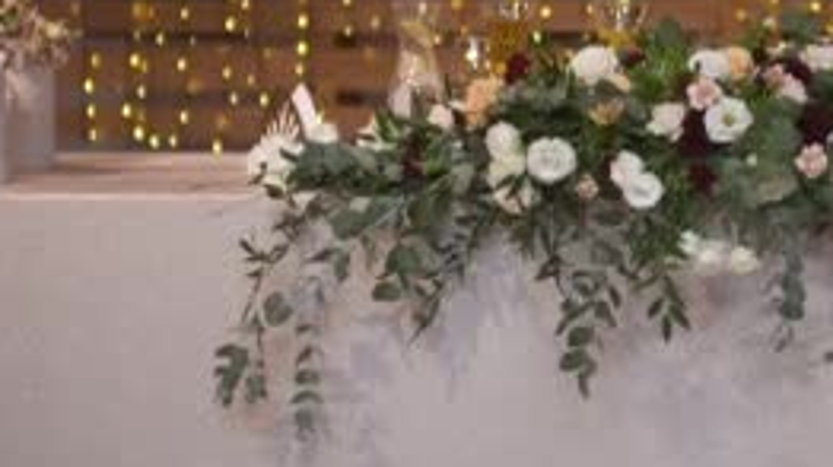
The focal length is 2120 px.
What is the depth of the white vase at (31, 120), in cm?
304.9
